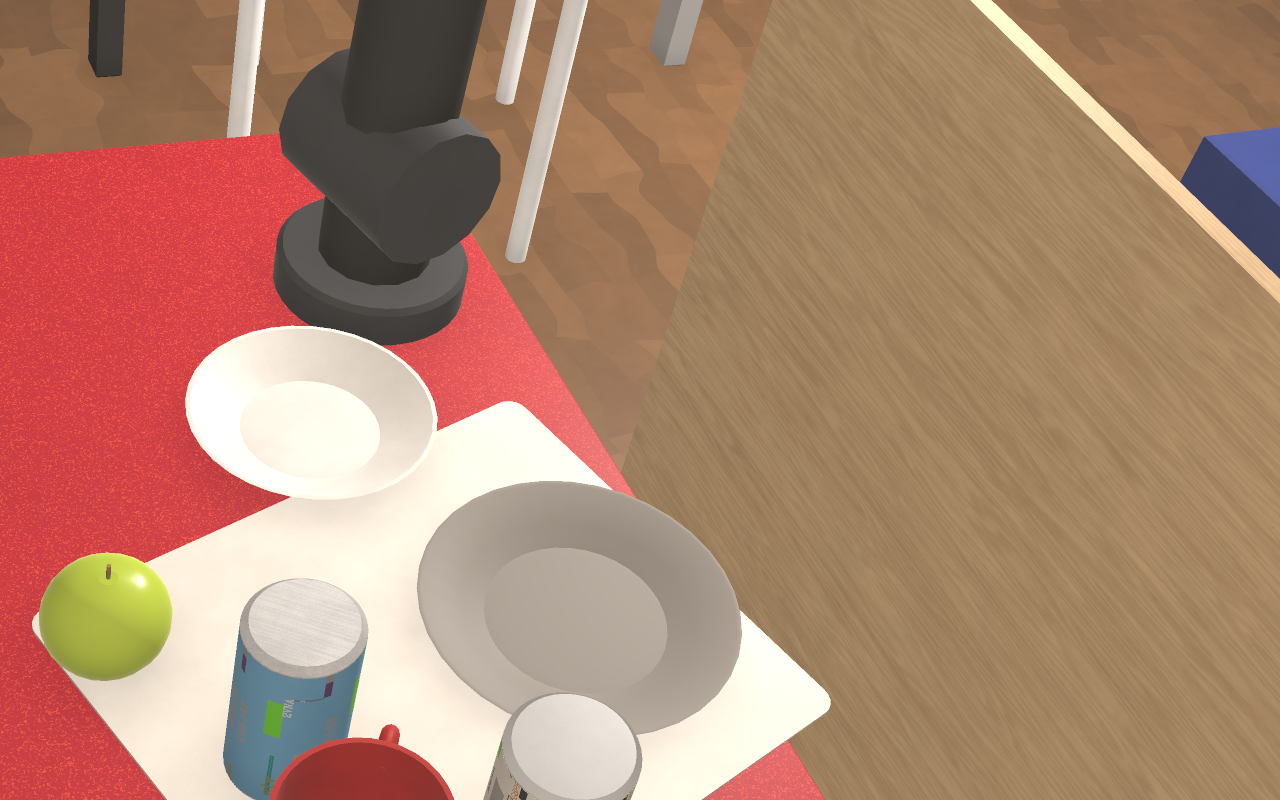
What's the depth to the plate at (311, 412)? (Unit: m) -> 1.20
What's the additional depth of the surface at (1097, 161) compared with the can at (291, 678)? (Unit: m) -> 0.38
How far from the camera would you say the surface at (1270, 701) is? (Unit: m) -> 1.21
